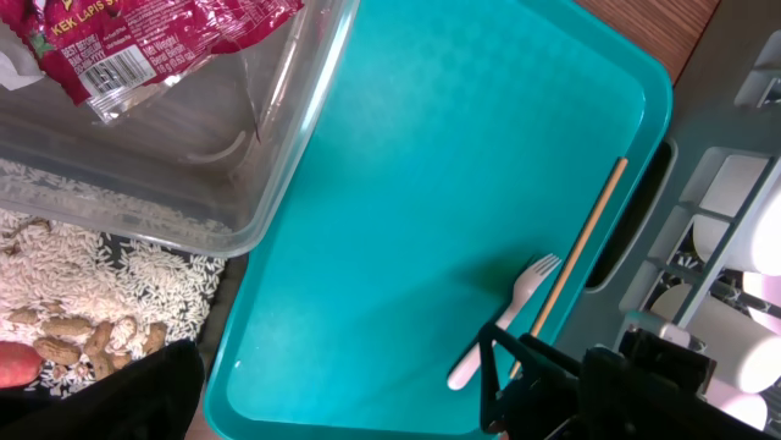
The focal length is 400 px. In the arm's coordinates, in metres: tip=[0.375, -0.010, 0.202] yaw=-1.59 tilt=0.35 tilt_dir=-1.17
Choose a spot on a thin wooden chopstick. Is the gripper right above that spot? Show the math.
Thin wooden chopstick: pixel (622, 163)
Where the gripper would land: (298, 181)
Error right in the image ≈ 0.291 m
Error up in the image ≈ 0.003 m
Image right, in the arm's axes = (cos(yaw), sin(yaw)) = (cos(-1.59), sin(-1.59)) = (-0.019, -1.000)
Image up, in the arm's axes = (-sin(yaw), cos(yaw)) = (1.000, -0.019)
Move = error right · image right + error up · image up = 0.291 · (-0.019, -1.000) + 0.003 · (1.000, -0.019) = (-0.003, -0.291) m
Target = tip + move = (0.375, -0.010) + (-0.003, -0.291) = (0.372, -0.301) m
Length of the move = √((-0.003)² + (-0.291)²) = 0.291 m
Lined up (within 0.02 m)? 0.291 ≥ 0.02, so no
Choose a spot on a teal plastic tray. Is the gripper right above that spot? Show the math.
Teal plastic tray: pixel (494, 98)
Where the gripper would land: (298, 181)
Error right in the image ≈ 0.152 m
Error up in the image ≈ 0.058 m
Image right, in the arm's axes = (cos(yaw), sin(yaw)) = (cos(-1.59), sin(-1.59)) = (-0.019, -1.000)
Image up, in the arm's axes = (-sin(yaw), cos(yaw)) = (1.000, -0.019)
Move = error right · image right + error up · image up = 0.152 · (-0.019, -1.000) + 0.058 · (1.000, -0.019) = (0.055, -0.153) m
Target = tip + move = (0.375, -0.010) + (0.055, -0.153) = (0.430, -0.163) m
Length of the move = √(0.055² + (-0.153)²) = 0.163 m
Lined up (within 0.02 m)? 0.163 ≥ 0.02, so no
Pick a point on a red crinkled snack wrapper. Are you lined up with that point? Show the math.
Red crinkled snack wrapper: pixel (110, 44)
Where the gripper would land: (298, 181)
Error right in the image ≈ -0.093 m
Error up in the image ≈ 0.083 m
Image right, in the arm's axes = (cos(yaw), sin(yaw)) = (cos(-1.59), sin(-1.59)) = (-0.019, -1.000)
Image up, in the arm's axes = (-sin(yaw), cos(yaw)) = (1.000, -0.019)
Move = error right · image right + error up · image up = -0.093 · (-0.019, -1.000) + 0.083 · (1.000, -0.019) = (0.085, 0.091) m
Target = tip + move = (0.375, -0.010) + (0.085, 0.091) = (0.460, 0.081) m
Length of the move = √(0.085² + 0.091²) = 0.125 m
Lined up (within 0.02 m)? 0.125 ≥ 0.02, so no
